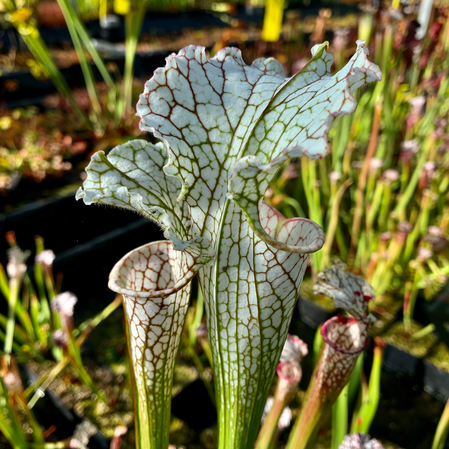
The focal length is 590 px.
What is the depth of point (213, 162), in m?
0.712
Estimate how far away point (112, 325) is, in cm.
133.8
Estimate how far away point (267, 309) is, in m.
0.718
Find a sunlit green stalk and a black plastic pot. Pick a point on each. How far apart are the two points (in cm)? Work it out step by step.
Sunlit green stalk: pixel (362, 182), depth ≈ 136.4 cm
Black plastic pot: pixel (401, 362), depth ≈ 125.8 cm
Offset in the image plane ≈ 39.9 cm
Depth offset = 136.4 - 125.8 = 10.6 cm
Distance = √(offset in the image plane² + depth offset²) = √(39.9² + 10.6²) = 41.3 cm
